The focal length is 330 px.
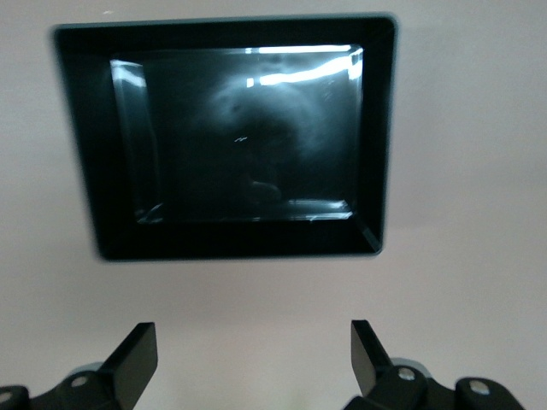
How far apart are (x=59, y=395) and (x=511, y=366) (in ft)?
2.134

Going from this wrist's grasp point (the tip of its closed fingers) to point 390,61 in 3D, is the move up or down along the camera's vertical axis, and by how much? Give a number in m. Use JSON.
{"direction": "up", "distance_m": 0.205}

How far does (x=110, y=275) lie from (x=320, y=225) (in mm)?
318

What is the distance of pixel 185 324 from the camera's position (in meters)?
0.513

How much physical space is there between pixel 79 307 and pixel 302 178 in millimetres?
395

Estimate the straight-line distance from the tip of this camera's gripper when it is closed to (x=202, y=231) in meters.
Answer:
0.297

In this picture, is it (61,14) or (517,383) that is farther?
(517,383)

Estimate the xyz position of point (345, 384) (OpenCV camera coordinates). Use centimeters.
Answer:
(11.6, 29.7, 54.5)

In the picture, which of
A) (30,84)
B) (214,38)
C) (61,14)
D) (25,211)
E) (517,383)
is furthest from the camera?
(517,383)

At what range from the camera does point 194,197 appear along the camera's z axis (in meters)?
0.453

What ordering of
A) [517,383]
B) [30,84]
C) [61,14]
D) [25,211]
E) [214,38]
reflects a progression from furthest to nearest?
[517,383] > [25,211] > [30,84] > [61,14] > [214,38]

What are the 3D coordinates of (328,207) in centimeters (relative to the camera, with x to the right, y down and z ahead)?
(7.3, 0.2, 45.5)

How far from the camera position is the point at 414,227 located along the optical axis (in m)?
0.457

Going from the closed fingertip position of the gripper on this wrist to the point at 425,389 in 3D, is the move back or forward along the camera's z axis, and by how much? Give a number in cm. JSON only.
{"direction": "back", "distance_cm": 6.6}

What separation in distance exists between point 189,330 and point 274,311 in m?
0.139

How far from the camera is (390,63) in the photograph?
1.077 ft

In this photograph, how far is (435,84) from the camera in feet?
1.307

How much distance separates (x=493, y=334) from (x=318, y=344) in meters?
0.272

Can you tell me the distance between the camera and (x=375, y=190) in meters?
0.388

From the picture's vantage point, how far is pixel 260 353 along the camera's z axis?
528 mm

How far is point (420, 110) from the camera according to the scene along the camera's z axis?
408 millimetres

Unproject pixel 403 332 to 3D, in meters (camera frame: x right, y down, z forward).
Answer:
(0.199, 0.197, 0.511)

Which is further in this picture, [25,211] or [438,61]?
[25,211]

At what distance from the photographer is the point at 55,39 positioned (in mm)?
322

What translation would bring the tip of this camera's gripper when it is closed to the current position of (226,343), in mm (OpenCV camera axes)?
(-68, 159, 360)

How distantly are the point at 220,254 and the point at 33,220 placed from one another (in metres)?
0.286
